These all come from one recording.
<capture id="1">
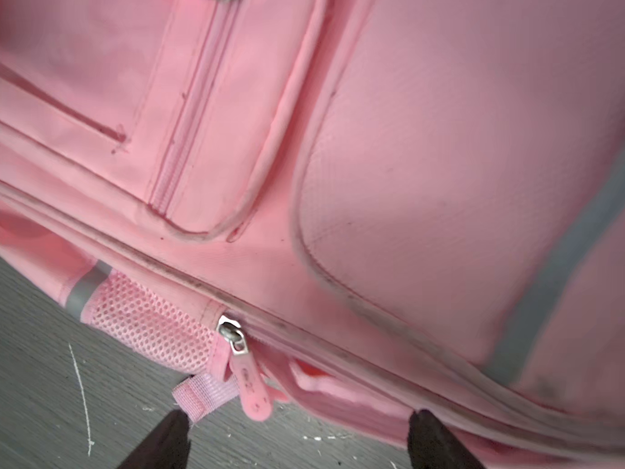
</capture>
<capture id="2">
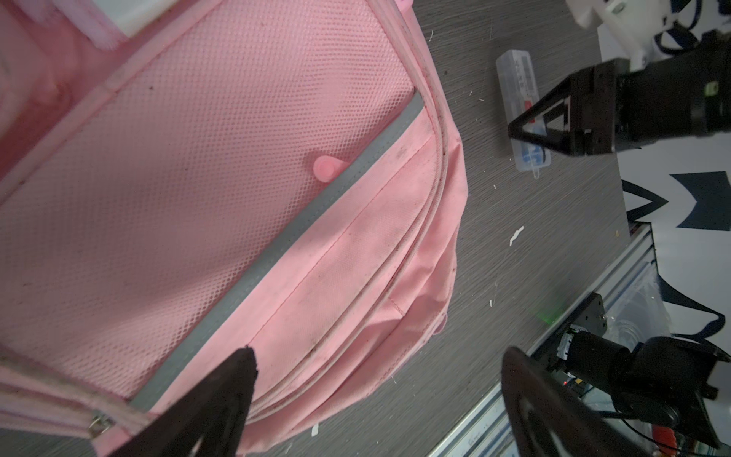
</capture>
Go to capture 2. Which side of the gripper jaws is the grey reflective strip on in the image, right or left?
Left
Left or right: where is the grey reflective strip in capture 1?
Right
